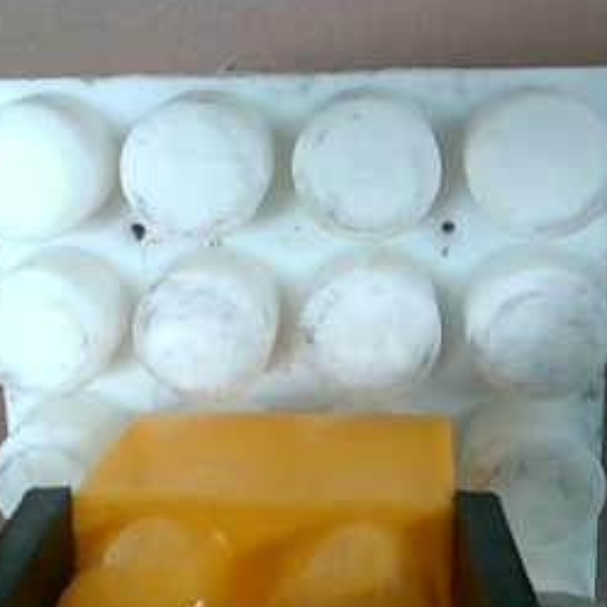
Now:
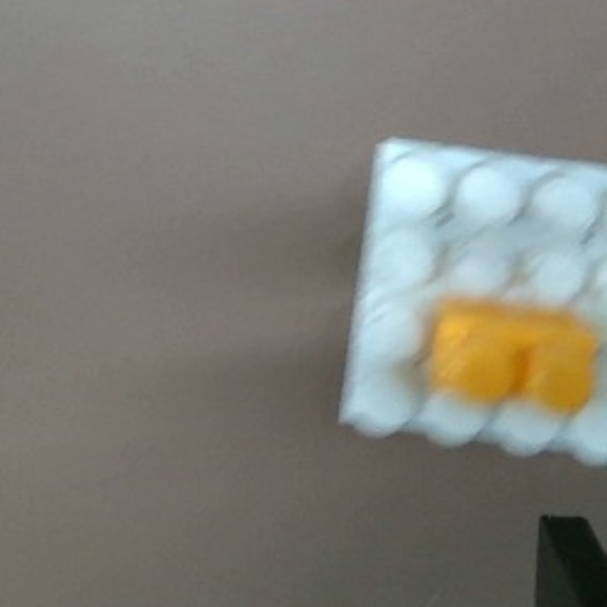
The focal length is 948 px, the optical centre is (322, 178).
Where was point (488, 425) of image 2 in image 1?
out of view
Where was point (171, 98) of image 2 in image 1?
out of view
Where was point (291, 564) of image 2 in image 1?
out of view
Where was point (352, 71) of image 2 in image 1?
out of view
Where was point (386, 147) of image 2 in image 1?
out of view
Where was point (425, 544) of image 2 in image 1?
out of view
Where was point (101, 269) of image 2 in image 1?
out of view
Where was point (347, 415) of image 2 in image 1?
out of view
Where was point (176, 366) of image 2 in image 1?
out of view
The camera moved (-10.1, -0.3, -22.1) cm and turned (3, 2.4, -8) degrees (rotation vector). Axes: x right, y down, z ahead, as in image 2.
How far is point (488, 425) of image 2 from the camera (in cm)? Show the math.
In image 1: out of view, so can't triangulate
Depth by eye ≈ 41.6 cm
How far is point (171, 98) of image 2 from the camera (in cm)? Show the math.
In image 1: out of view, so can't triangulate
Depth by eye ≈ 41.2 cm
